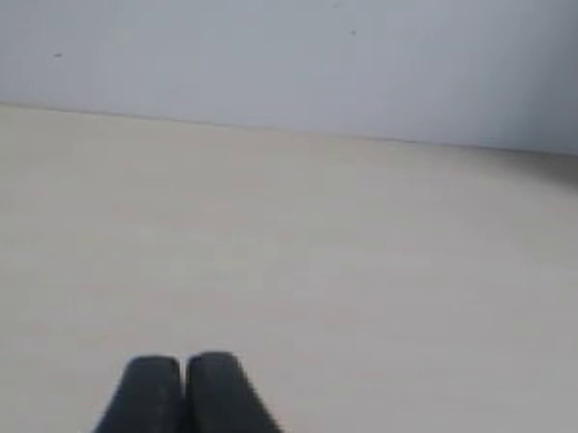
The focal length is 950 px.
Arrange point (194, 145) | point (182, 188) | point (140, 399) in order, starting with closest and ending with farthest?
point (140, 399), point (182, 188), point (194, 145)

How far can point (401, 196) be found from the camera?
0.637m

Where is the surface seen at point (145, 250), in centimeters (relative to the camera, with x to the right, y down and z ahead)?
(-8.1, 1.9, 53.6)

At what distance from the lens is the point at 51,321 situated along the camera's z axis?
46.8 cm

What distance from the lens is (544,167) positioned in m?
0.705

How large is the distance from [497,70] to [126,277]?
320mm

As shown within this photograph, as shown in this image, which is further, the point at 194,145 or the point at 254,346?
the point at 194,145

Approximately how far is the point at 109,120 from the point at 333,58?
0.167 m

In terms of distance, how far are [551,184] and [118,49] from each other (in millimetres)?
313

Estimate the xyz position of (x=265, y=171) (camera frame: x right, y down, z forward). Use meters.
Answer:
(-0.016, -0.031, 0.645)

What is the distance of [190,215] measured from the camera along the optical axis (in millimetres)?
578

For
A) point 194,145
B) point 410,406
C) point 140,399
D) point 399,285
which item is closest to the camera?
point 140,399

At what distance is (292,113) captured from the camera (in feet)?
2.280

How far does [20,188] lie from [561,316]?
0.321 meters

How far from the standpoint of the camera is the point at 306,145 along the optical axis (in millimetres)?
687

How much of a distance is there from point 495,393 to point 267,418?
38.8cm

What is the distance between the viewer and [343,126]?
702mm

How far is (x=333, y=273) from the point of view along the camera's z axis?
0.544 metres

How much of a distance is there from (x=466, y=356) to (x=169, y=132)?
0.283 meters

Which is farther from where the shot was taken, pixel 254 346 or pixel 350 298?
pixel 350 298

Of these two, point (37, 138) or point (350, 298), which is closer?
point (350, 298)

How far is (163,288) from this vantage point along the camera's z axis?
0.507m

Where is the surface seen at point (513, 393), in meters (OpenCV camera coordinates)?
(0.104, 0.082, 0.474)
